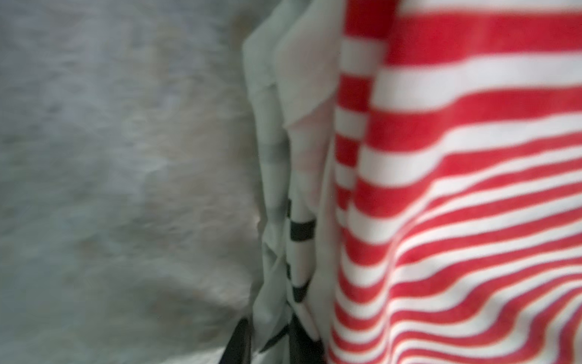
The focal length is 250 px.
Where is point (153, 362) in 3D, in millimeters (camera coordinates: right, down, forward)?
(-51, 62, 87)

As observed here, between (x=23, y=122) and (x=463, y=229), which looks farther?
(x=463, y=229)

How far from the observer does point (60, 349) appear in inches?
2.82

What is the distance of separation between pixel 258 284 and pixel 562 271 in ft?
0.34

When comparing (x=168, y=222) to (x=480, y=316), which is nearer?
(x=168, y=222)

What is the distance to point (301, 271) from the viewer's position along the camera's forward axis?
73 millimetres

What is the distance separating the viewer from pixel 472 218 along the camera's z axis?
0.07 metres

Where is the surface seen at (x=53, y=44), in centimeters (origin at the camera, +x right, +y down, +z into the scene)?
(-4.7, -2.5, 4.6)

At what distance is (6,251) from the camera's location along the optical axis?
0.06 metres

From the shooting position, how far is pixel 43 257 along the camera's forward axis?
0.06 m

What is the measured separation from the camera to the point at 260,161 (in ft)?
0.23

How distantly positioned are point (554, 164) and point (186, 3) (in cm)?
9.3

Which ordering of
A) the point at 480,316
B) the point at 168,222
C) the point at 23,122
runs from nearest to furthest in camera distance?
1. the point at 23,122
2. the point at 168,222
3. the point at 480,316

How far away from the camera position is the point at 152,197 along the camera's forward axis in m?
0.07

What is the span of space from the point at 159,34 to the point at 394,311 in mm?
102

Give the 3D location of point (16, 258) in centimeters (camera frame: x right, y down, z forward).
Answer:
(-6.9, 1.8, 5.7)

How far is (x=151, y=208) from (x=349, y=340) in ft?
0.21

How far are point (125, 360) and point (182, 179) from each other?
67 mm

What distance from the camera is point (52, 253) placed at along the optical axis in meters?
0.06

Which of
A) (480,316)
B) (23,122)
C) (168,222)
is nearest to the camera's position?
(23,122)

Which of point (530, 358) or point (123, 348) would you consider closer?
point (123, 348)

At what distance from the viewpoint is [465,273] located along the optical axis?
86 millimetres

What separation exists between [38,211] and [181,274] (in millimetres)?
40
